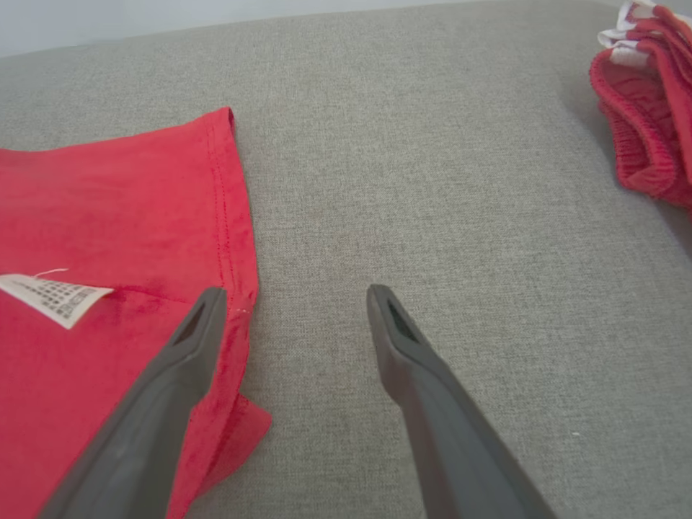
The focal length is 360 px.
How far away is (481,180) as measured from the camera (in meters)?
0.202

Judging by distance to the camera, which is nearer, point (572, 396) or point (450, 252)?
point (572, 396)

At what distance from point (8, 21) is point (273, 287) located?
0.538 m

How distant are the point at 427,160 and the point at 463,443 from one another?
17.2cm

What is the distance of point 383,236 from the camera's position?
0.180 meters

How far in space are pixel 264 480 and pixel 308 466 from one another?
0.059ft

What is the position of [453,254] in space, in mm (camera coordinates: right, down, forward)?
(52, -2, 176)

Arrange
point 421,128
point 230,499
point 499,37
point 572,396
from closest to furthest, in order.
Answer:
1. point 230,499
2. point 572,396
3. point 421,128
4. point 499,37

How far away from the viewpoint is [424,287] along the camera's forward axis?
16.7 centimetres

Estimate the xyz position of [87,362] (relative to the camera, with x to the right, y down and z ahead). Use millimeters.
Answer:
(-105, 42, 128)

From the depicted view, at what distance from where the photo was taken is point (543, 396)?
147 millimetres

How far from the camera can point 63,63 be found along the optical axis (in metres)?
0.281

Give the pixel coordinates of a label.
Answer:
(52, 295)

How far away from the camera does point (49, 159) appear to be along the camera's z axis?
192 millimetres

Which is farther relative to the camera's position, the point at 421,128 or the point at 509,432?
the point at 421,128

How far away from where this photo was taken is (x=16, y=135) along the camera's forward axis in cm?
21.7

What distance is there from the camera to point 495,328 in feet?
0.523

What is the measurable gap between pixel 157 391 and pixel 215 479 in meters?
0.078
